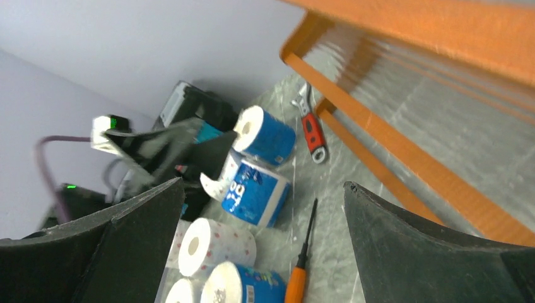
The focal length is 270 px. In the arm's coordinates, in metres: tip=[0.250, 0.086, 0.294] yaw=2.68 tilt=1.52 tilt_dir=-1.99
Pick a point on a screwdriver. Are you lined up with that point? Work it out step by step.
Screwdriver: pixel (298, 278)
Going straight down, the gripper lands at: (458, 269)
Offset right in the picture ≈ -0.223 m
Offset up in the picture ≈ 0.021 m (measured in the arm's xy plane; from this camera angle, the point appears below the landing spot)
Picture right, in the arm's axes = (cos(yaw), sin(yaw)) = (cos(2.68), sin(2.68)) = (-0.895, 0.445)
Picture up, in the arm's axes = (-sin(yaw), cos(yaw)) = (-0.445, -0.895)
Move = offset right × picture right + offset up × picture up = -0.223 × (-0.895, 0.445) + 0.021 × (-0.445, -0.895) = (0.190, -0.118) m
New position = tip + move = (0.250, 0.086) + (0.190, -0.118) = (0.440, -0.032) m
Distance to move = √(0.190² + (-0.118)²) = 0.224 m
Lined up (within 0.02 m)? 0.224 ≥ 0.02, so no
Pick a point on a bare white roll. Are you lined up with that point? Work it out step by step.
Bare white roll: pixel (216, 243)
Going straight down, the gripper lands at: (458, 269)
Offset right in the picture ≈ -0.348 m
Offset up in the picture ≈ 0.089 m
Picture right, in the arm's axes = (cos(yaw), sin(yaw)) = (cos(2.68), sin(2.68)) = (-0.895, 0.445)
Picture up, in the arm's axes = (-sin(yaw), cos(yaw)) = (-0.445, -0.895)
Move = offset right × picture right + offset up × picture up = -0.348 × (-0.895, 0.445) + 0.089 × (-0.445, -0.895) = (0.272, -0.235) m
New position = tip + move = (0.250, 0.086) + (0.272, -0.235) = (0.522, -0.149) m
Distance to move = √(0.272² + (-0.235)²) = 0.359 m
Lined up (within 0.02 m)? 0.359 ≥ 0.02, so no
